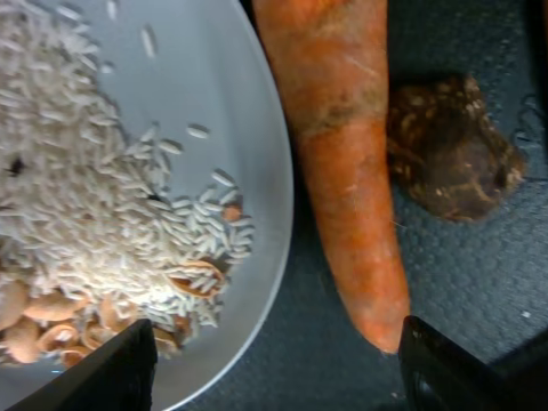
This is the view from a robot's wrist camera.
the plate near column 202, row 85 from gripper fingertips (inches): 3.0
